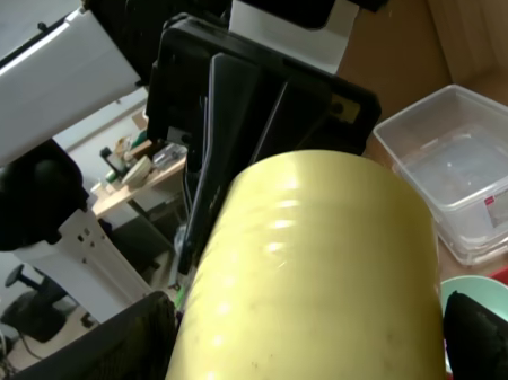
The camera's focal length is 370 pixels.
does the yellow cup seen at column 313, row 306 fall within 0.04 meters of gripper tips Yes
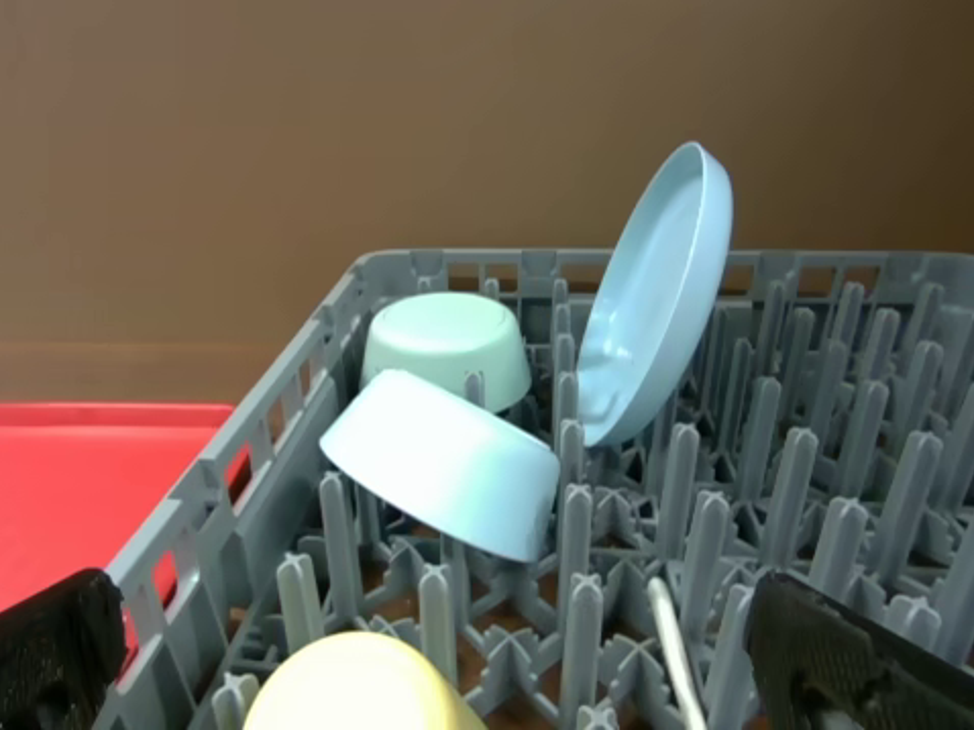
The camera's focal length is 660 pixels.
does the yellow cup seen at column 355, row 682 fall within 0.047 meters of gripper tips No
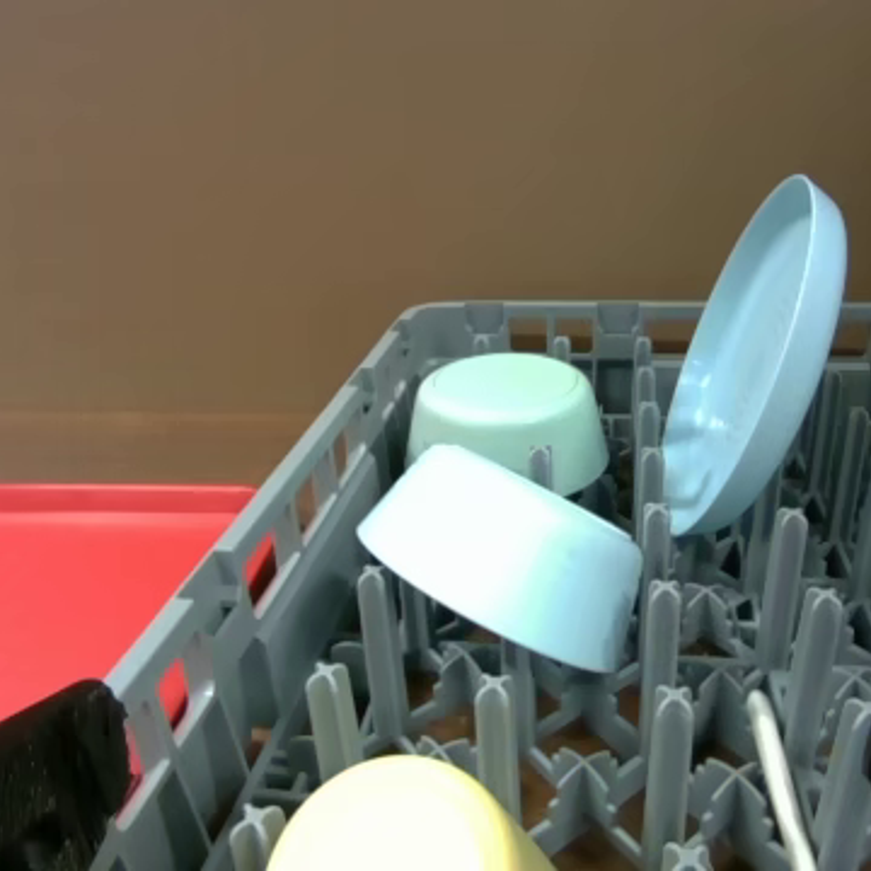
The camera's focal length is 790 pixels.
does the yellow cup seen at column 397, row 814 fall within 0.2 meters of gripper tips Yes
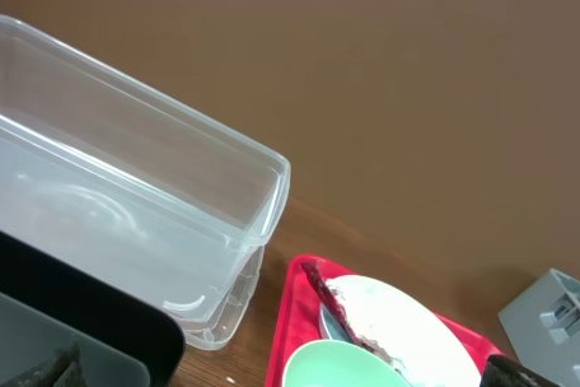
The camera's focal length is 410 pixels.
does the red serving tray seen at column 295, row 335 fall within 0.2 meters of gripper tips No
